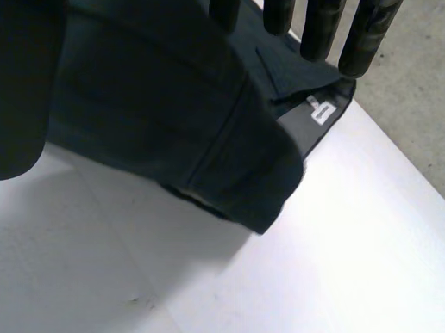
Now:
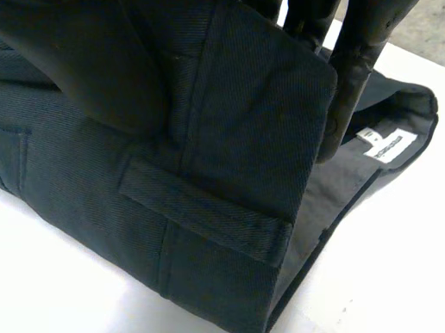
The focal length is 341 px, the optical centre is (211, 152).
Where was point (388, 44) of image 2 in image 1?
hidden
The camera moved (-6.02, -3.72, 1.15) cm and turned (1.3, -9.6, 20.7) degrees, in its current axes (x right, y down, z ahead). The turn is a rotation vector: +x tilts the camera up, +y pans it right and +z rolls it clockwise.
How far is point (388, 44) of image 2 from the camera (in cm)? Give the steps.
Same point in image 1: hidden, so can't triangulate
Depth ≈ 56.0 cm
